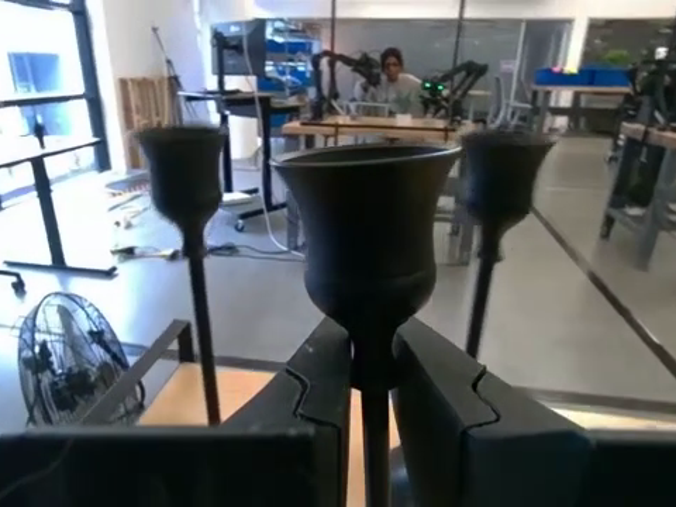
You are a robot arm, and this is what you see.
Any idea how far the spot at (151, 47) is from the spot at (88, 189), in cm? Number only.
210.3
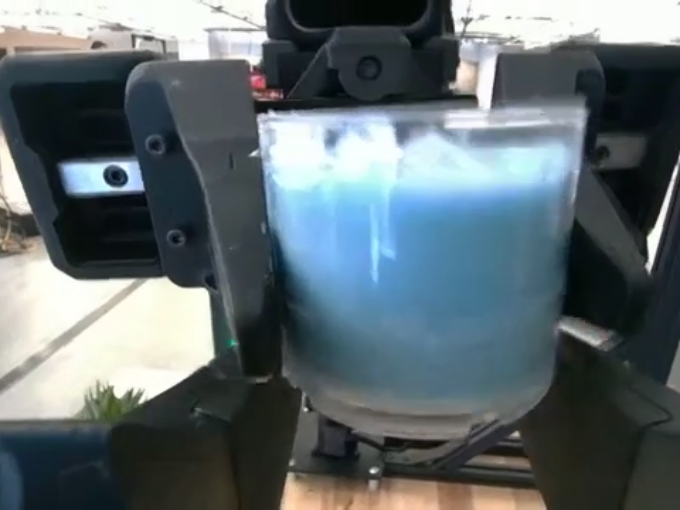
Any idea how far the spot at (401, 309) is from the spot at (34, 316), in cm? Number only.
331.6
